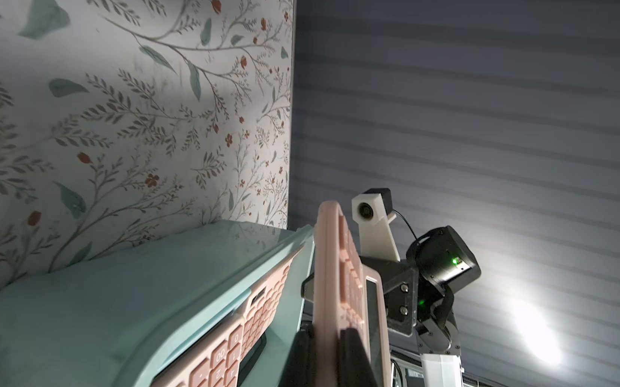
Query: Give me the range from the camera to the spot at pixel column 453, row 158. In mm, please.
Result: 540 mm.
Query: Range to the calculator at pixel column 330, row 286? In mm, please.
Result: 99 mm.
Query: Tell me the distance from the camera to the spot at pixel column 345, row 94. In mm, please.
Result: 572 mm.
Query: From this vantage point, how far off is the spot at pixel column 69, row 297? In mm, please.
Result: 170 mm.
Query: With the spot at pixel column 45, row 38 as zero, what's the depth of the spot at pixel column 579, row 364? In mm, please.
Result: 431 mm.
